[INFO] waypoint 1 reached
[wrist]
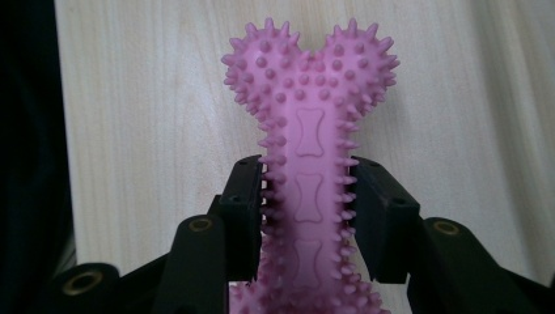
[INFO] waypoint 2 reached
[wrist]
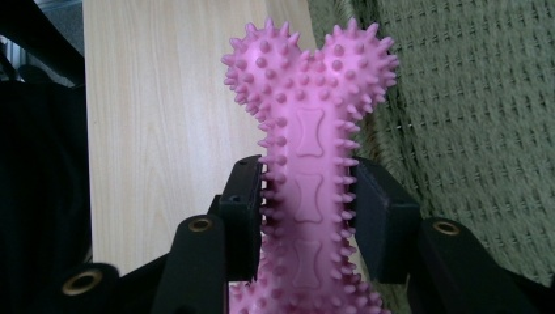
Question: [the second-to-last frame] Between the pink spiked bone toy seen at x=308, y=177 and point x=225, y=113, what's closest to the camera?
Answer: pink spiked bone toy seen at x=308, y=177

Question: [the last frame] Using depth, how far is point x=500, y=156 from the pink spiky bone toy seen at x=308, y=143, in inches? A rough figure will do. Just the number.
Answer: 9

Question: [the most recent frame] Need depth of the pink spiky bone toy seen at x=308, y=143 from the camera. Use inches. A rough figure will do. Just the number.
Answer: 3

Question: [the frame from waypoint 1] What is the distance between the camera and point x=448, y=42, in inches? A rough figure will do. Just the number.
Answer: 5

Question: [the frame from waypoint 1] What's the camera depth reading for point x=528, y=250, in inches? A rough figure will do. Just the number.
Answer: 5

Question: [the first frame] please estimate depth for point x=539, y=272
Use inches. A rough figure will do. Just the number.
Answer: 5

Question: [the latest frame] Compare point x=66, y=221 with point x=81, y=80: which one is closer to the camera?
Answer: point x=66, y=221

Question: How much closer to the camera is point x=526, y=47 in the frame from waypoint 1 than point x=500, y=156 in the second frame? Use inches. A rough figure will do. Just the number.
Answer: 4

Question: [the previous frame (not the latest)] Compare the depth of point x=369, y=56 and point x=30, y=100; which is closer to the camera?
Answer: point x=369, y=56

